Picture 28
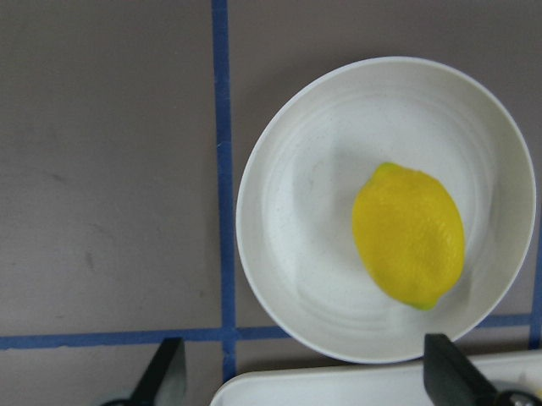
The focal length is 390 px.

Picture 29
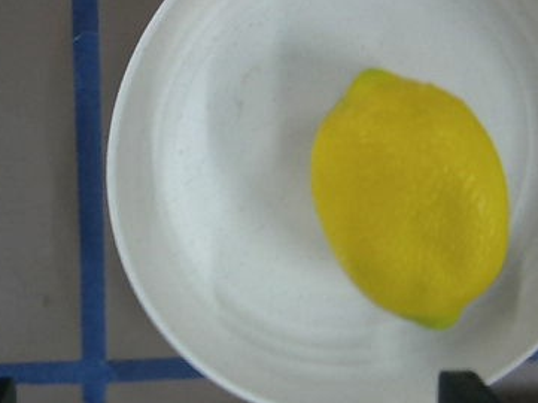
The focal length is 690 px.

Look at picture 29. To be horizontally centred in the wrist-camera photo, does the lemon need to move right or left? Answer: left
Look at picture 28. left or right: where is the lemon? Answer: right
